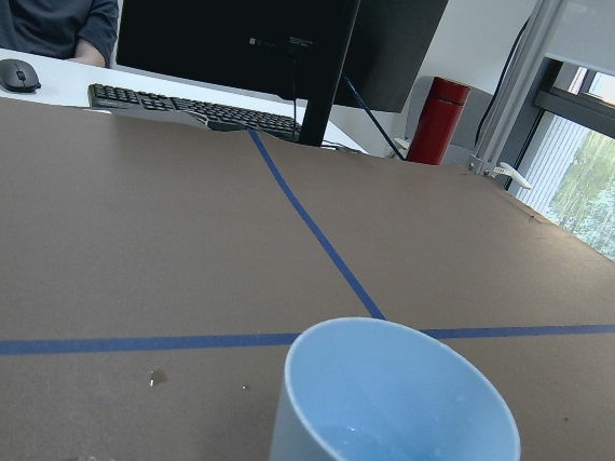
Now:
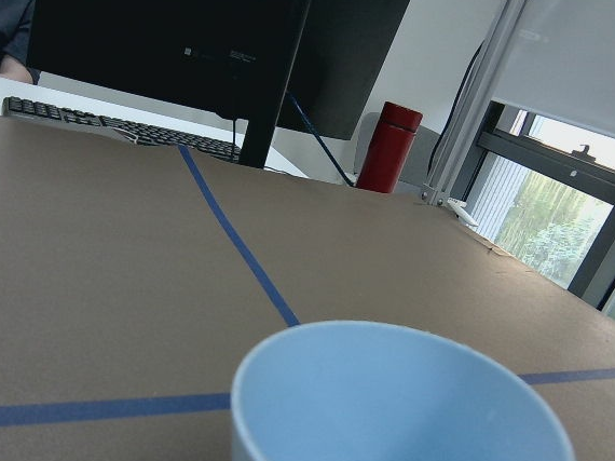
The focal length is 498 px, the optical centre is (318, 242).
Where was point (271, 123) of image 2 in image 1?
[328, 104]
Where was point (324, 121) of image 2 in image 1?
[375, 96]
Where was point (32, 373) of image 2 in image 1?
[175, 316]
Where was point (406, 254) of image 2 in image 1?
[451, 223]
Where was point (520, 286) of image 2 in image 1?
[557, 251]
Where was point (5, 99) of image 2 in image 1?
[90, 87]
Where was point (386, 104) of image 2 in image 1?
[436, 79]
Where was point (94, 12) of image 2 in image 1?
[172, 12]
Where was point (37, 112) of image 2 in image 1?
[118, 98]
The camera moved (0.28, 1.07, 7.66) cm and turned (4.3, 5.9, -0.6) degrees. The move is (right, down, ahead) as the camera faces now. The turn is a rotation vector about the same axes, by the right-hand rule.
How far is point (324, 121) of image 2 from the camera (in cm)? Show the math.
In image 1: (375, 96)
Lens distortion: small
Without the rotation = (375, 96) rotated by (-4.3, -5.9, 0.6) degrees = (324, 137)
Disparity in y = 137 - 121 = 16 px
Pixels from centre = 137 - 242 = -105 px
Depth = (focal length · move down - pixels from centre · move ahead) / disparity = (498 · 1.07 - (-105) · 7.66) / 16 = (532.86 - (-804.3)) / 16 = 1337.16 / 16 = 83.6 cm
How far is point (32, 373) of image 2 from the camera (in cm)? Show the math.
In image 1: (175, 316)
Lens distortion: small
Without the rotation = (175, 316) rotated by (-4.3, -5.9, 0.6) degrees = (114, 356)
Disparity in x = 114 - 32 = 82 px
Pixels from centre = 114 - 318 = -204 px
Depth = (focal length · move right - pixels from centre · move ahead) / disparity = (498 · 0.28 - (-204) · 7.66) / 82 = (139.44 - (-1562.64)) / 82 = 1702.08 / 82 = 20.8 cm
